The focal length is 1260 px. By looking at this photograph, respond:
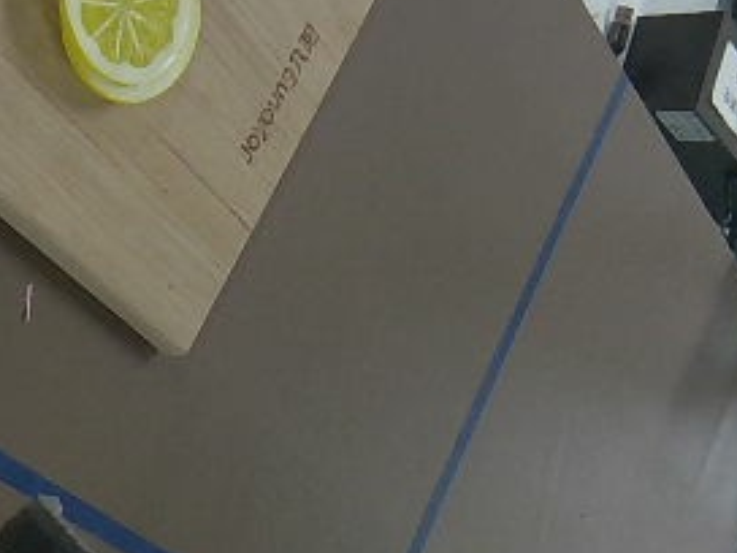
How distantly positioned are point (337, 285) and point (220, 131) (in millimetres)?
120

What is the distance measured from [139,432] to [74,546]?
1.056ft

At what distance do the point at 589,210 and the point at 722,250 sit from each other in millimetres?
184

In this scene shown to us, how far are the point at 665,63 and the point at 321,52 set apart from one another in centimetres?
49.2

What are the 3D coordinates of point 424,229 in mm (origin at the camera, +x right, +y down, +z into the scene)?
(28, -24, 664)

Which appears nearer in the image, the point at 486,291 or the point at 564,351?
the point at 486,291

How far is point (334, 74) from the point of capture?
1.974 feet

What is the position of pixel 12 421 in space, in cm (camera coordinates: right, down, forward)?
(-13.8, 5.6, 47.4)

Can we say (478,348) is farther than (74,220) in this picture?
Yes

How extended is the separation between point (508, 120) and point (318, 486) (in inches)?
9.15

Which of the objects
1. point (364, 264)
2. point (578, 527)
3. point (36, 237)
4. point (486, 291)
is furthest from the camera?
point (578, 527)

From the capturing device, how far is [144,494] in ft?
1.74

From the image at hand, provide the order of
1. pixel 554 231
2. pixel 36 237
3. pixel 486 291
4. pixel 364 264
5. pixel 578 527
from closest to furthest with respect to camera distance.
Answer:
pixel 36 237 < pixel 364 264 < pixel 486 291 < pixel 554 231 < pixel 578 527

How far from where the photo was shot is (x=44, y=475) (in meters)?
0.49

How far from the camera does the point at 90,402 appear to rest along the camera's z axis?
1.652 ft

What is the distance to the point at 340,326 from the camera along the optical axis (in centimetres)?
62.0

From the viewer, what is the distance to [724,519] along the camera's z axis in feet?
3.24

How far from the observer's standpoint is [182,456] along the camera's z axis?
0.55 m

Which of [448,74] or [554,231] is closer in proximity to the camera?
[448,74]

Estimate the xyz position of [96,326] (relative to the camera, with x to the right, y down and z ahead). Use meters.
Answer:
(-0.110, 0.020, 0.504)

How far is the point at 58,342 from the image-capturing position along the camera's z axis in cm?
49.0

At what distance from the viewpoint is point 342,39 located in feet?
1.91

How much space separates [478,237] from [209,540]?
0.778ft
